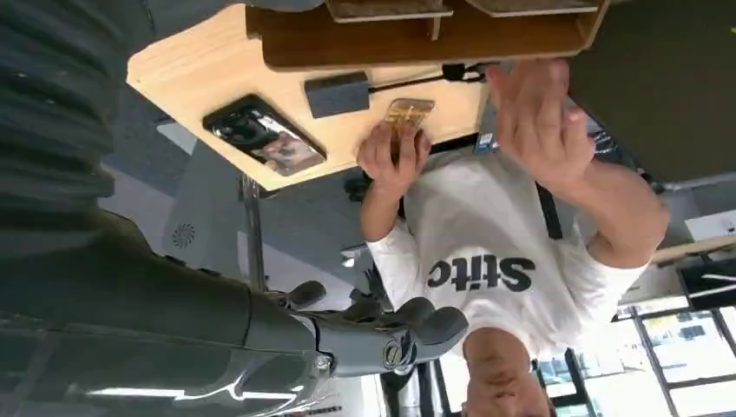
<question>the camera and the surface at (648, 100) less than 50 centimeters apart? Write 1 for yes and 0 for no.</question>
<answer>1</answer>
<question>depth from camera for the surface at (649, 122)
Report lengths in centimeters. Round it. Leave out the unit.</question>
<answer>24</answer>
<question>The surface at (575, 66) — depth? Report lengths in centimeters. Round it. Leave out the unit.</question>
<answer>29</answer>
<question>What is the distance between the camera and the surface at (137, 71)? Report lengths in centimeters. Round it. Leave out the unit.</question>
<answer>37</answer>
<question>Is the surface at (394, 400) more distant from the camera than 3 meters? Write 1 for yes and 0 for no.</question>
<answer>0</answer>
